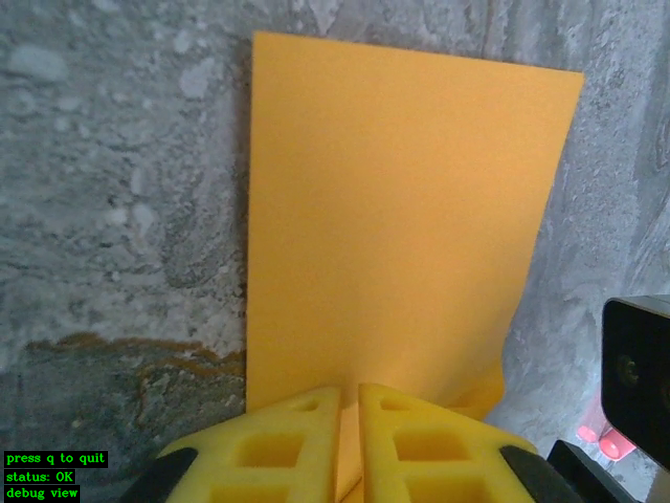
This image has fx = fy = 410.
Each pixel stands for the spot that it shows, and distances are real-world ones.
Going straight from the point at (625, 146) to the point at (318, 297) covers 13.6 cm.
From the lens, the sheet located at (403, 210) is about 8.1 cm away.
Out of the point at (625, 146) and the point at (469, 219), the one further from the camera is the point at (625, 146).
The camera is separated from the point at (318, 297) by 7.6 cm.
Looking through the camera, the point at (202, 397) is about 6.9 cm away.
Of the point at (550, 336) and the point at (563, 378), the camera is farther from the point at (563, 378).
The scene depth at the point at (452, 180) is 8.8 cm.
